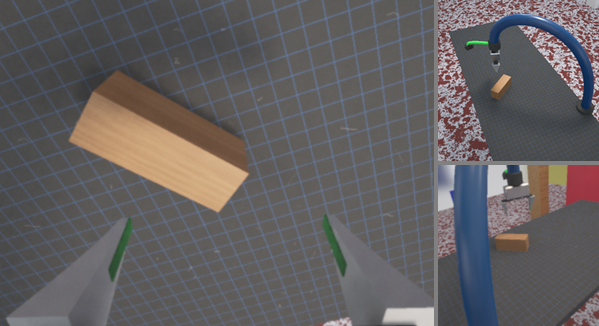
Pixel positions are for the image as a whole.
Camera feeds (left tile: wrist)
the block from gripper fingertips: 10.2 cm.
